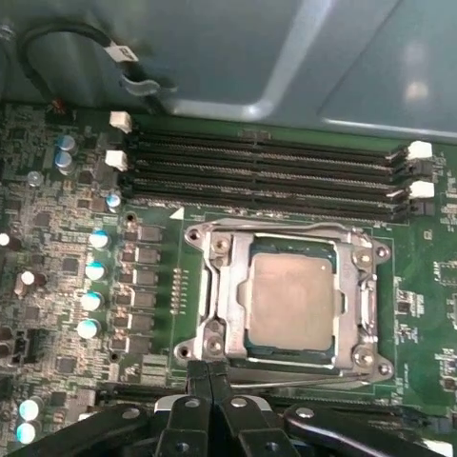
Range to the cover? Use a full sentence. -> The cover lies at roughly 0.174 m from the camera.
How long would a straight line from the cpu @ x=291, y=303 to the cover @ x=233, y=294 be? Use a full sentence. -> distance from the cpu to the cover is roughly 0.027 m
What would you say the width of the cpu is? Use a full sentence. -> A grasp on the cpu requires a jaw opening of about 0.042 m.
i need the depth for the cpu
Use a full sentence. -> The cpu lies at roughly 0.173 m from the camera.
